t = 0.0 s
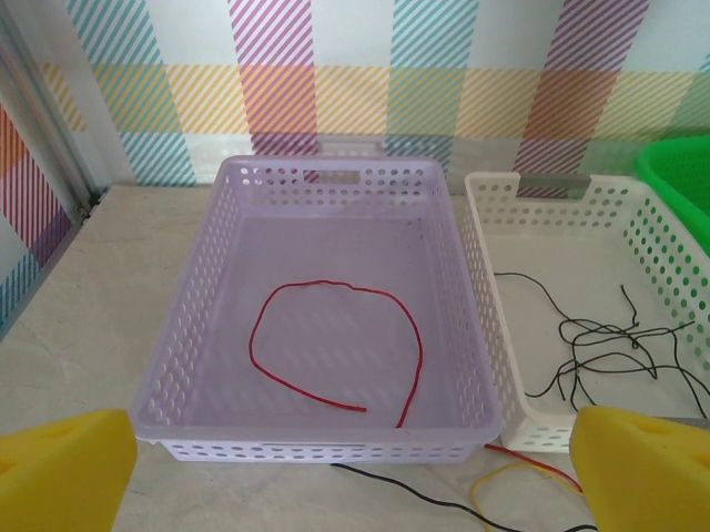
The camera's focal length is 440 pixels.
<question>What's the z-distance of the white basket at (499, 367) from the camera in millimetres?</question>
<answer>344</answer>
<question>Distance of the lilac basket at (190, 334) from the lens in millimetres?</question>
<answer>388</answer>
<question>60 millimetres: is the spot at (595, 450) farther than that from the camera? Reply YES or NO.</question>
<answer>YES.</answer>
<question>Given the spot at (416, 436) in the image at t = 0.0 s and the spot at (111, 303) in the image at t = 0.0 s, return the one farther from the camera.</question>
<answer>spot at (111, 303) in the image at t = 0.0 s</answer>
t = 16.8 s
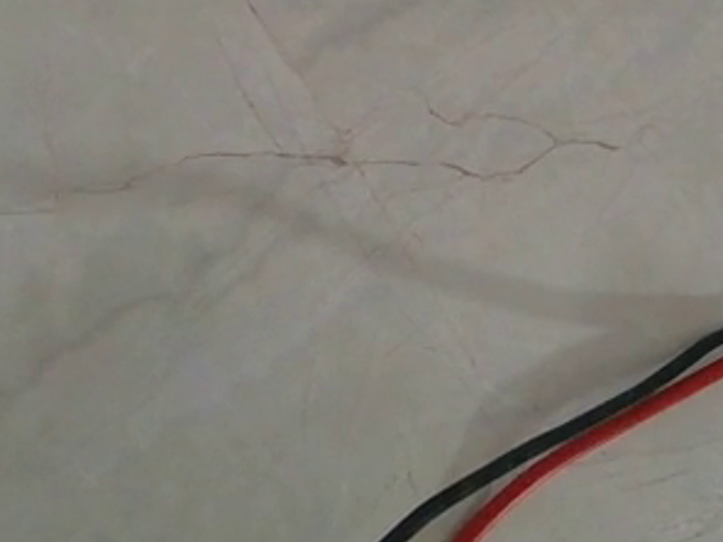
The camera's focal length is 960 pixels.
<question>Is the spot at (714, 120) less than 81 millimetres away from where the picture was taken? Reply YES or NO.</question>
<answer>NO.</answer>
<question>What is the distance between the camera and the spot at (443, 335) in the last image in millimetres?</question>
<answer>165</answer>
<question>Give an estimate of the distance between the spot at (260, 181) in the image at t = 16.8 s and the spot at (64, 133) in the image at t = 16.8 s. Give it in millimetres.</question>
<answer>32</answer>
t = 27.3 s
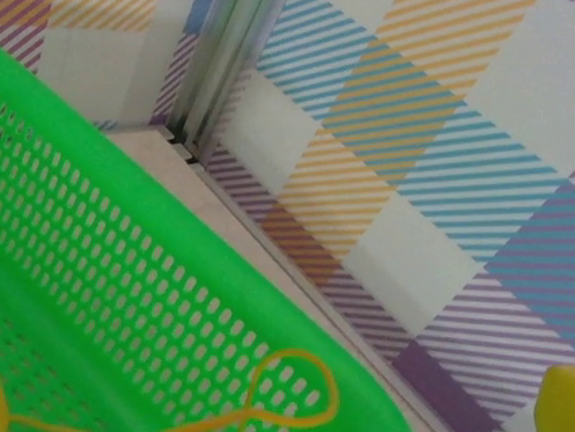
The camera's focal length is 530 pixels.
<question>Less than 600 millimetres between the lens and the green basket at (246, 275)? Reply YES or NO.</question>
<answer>YES.</answer>
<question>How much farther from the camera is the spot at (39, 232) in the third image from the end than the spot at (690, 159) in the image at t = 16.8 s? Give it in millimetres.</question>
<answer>384</answer>
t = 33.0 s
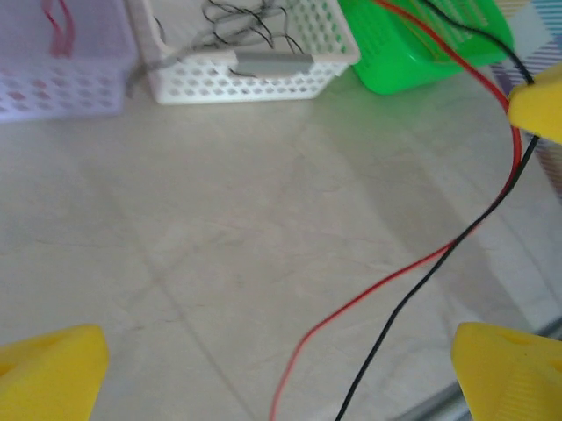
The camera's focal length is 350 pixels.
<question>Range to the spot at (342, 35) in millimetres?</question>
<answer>365</answer>
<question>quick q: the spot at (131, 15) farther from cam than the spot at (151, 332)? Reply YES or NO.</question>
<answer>YES.</answer>
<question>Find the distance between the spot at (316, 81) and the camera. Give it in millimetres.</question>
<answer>378</answer>
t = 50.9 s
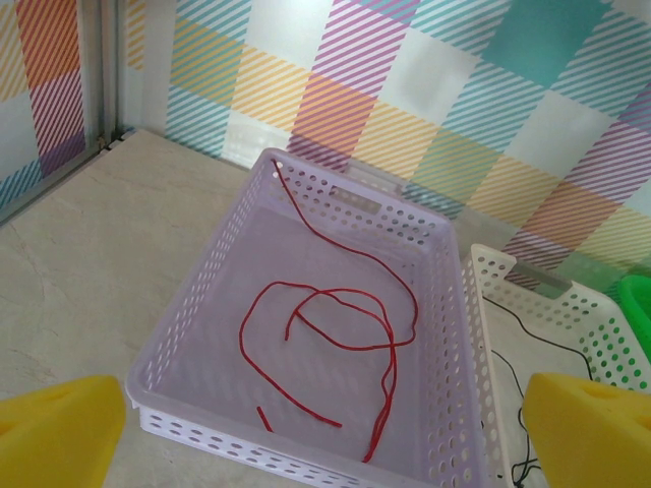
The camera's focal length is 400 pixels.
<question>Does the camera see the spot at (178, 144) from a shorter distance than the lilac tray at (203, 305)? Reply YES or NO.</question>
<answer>NO.</answer>
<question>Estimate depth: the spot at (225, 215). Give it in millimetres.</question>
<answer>380</answer>
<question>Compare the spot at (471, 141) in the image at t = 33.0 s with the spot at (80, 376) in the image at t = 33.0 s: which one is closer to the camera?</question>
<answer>spot at (80, 376) in the image at t = 33.0 s</answer>
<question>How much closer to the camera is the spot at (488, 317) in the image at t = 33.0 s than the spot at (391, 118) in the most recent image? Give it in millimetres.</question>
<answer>85</answer>
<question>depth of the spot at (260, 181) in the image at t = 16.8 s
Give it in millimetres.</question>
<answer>159</answer>
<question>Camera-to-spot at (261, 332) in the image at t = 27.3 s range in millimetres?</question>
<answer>229</answer>
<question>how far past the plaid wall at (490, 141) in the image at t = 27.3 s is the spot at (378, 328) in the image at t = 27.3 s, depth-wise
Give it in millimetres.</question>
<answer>87</answer>
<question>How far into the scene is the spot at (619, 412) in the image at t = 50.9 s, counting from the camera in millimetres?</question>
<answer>70</answer>
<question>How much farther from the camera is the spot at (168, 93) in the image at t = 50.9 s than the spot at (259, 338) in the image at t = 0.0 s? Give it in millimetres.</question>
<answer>108</answer>
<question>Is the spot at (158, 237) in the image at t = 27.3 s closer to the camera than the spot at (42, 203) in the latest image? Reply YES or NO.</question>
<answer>YES.</answer>
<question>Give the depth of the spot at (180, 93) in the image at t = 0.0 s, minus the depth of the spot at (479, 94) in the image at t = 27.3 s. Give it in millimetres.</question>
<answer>151</answer>
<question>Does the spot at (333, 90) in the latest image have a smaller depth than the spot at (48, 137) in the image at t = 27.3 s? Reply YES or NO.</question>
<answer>NO.</answer>
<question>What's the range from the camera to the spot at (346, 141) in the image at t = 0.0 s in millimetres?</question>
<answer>567</answer>
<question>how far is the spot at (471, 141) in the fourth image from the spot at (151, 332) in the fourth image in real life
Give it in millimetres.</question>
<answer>525</answer>
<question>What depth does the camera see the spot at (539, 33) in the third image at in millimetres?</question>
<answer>345</answer>
